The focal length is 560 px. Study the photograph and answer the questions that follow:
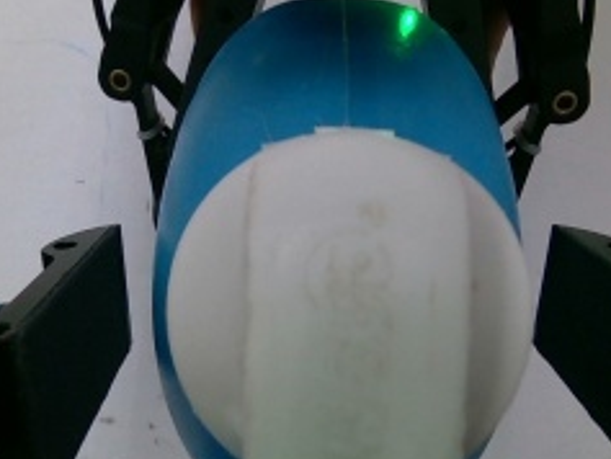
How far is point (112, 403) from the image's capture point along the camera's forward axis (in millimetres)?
281

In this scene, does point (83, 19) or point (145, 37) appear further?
point (83, 19)

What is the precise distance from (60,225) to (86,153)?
41 mm

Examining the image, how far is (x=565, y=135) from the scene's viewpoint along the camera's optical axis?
0.931 feet

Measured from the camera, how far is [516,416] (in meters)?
0.273

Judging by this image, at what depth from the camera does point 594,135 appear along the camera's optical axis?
0.283m

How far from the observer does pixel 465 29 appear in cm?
13.5

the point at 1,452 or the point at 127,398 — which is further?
the point at 127,398

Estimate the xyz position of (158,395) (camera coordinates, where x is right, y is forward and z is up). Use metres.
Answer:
(-0.075, 0.280, -0.085)

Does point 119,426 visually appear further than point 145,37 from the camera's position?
Yes

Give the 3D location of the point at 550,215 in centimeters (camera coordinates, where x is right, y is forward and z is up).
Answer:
(12.1, 28.1, 0.7)

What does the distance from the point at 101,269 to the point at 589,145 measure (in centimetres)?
26.2

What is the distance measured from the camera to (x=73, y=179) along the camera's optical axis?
0.293 metres

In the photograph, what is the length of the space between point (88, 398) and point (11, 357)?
0.024 metres

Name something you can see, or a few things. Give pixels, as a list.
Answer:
- white cap (344, 336)

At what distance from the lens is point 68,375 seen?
7.9 cm

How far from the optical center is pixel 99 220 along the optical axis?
0.951 feet
